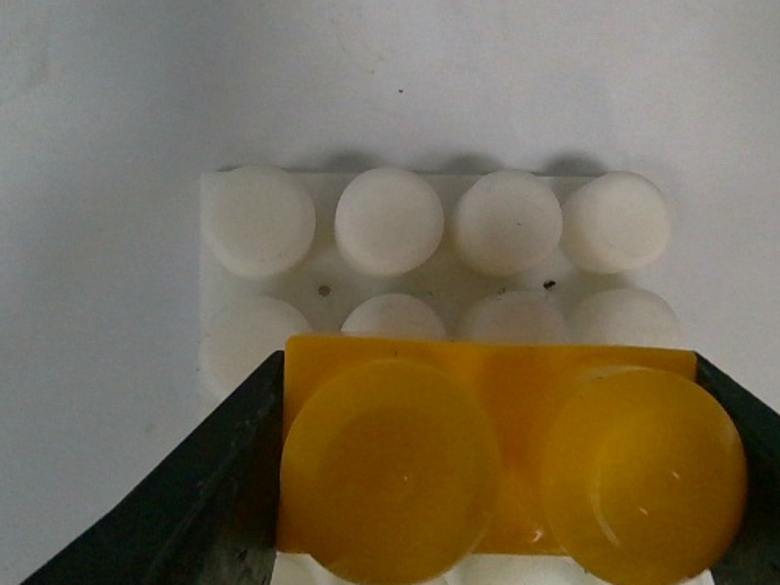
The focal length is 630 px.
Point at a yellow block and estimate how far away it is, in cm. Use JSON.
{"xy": [493, 465], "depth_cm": 7.5}
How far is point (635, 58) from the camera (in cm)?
20.2
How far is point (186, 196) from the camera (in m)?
0.166
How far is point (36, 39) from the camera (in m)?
0.165
